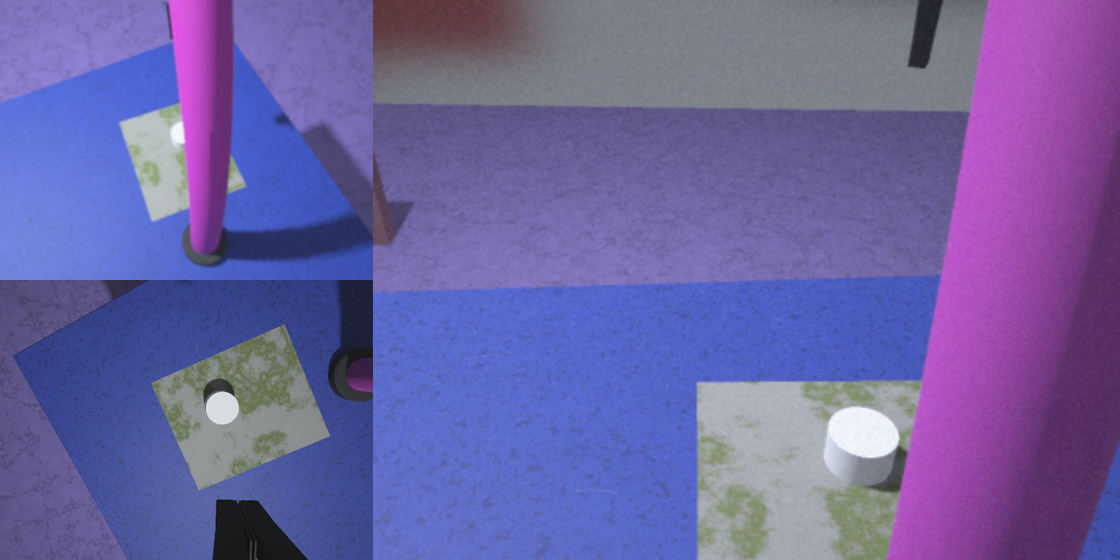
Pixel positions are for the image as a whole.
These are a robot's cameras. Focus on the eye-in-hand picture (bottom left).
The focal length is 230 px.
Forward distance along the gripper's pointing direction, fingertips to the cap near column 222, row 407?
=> 0.267 meters along the approach axis.
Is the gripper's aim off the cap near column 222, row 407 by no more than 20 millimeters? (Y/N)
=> N
